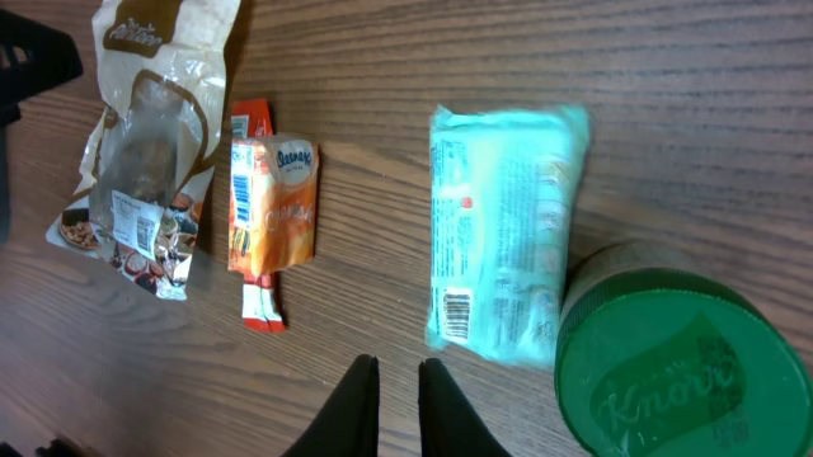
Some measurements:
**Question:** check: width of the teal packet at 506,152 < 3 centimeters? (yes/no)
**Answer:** no

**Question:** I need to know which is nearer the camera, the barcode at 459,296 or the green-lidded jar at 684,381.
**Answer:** the green-lidded jar

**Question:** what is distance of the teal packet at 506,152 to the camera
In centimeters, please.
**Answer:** 18.6 centimeters

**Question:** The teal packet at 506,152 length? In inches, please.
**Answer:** 4.8 inches

